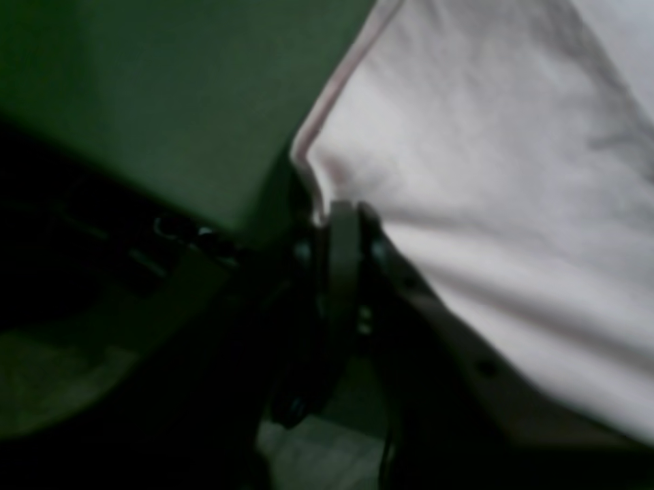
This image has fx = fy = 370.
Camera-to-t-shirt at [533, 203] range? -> Approx. 15.2 centimetres
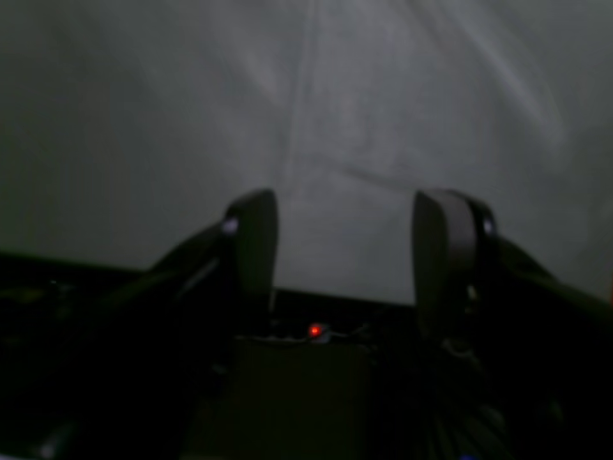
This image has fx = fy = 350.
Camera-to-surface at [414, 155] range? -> Approx. 21.8 centimetres
